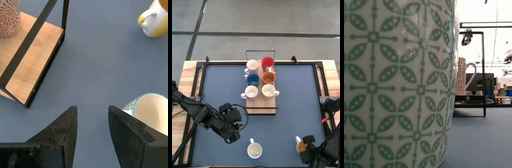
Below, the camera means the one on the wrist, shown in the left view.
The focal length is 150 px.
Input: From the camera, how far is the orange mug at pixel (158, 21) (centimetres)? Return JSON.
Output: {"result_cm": 38.3}
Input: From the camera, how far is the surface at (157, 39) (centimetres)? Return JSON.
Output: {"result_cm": 44.8}
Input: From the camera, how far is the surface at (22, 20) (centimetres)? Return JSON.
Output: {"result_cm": 35.3}
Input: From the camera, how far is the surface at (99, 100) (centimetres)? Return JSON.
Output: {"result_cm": 36.9}
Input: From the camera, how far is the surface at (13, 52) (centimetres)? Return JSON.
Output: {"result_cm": 32.5}
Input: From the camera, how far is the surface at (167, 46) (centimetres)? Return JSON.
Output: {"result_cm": 44.5}
